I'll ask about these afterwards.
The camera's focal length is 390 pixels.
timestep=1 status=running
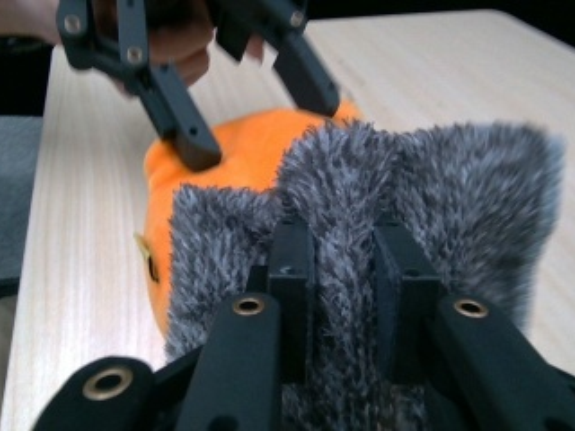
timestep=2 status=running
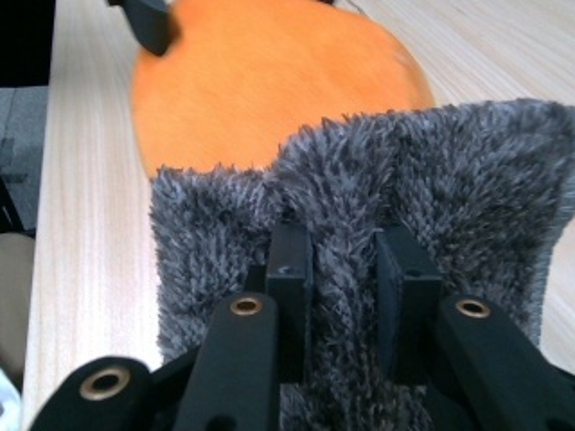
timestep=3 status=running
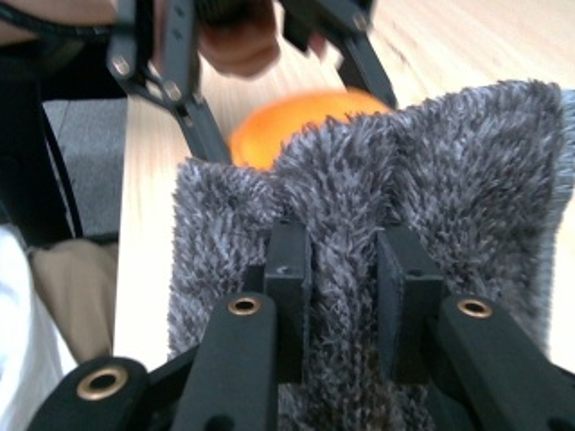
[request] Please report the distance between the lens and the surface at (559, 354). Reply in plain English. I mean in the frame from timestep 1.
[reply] It's about 19.4 cm away.
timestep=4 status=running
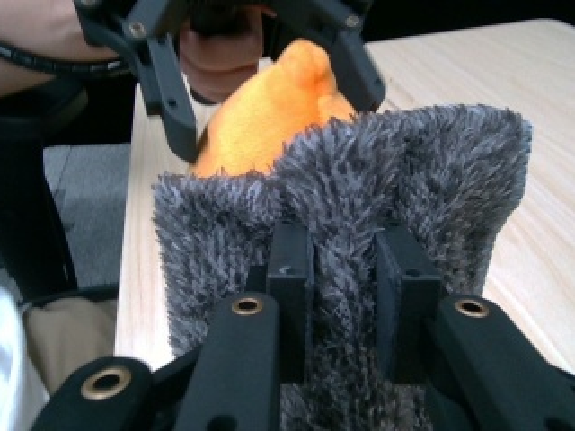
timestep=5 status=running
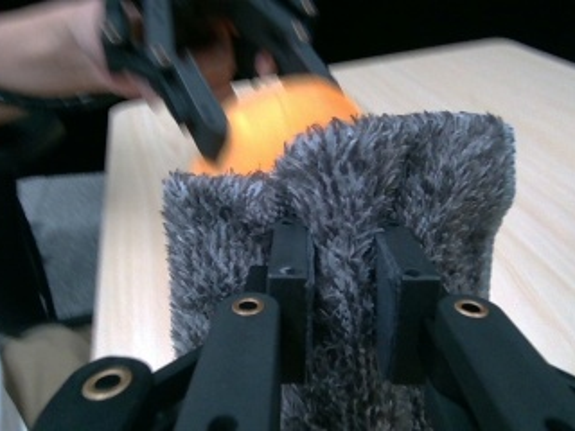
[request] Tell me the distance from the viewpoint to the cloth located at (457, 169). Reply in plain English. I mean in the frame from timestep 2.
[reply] It's roughly 9.0 cm from the lens.
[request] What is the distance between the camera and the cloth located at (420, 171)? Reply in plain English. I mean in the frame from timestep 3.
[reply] Looks like 8.6 cm.
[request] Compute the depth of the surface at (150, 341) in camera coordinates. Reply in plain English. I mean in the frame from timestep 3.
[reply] Looks like 19.9 cm.
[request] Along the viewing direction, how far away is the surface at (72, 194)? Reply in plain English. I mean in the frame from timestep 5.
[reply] The depth is 153.6 cm.
